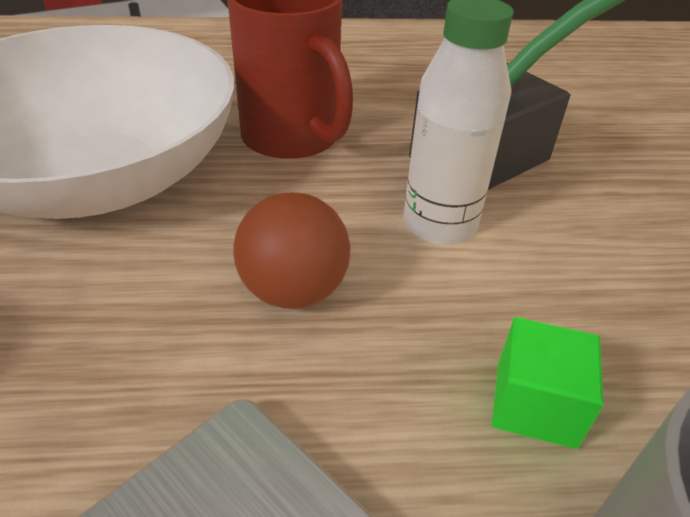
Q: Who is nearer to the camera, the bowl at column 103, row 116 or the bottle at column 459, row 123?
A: The bottle
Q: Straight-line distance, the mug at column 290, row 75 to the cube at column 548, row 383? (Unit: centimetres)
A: Approximately 23.4 cm
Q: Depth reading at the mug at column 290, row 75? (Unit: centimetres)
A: Approximately 35.7 cm
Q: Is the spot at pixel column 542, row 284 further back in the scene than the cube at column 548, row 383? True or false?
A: True
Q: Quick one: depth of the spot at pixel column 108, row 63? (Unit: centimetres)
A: Approximately 41.8 cm
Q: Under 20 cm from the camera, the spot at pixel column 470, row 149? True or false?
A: False
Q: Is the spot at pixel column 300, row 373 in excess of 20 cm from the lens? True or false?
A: True
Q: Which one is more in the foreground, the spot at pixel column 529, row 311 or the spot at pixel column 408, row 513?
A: The spot at pixel column 408, row 513
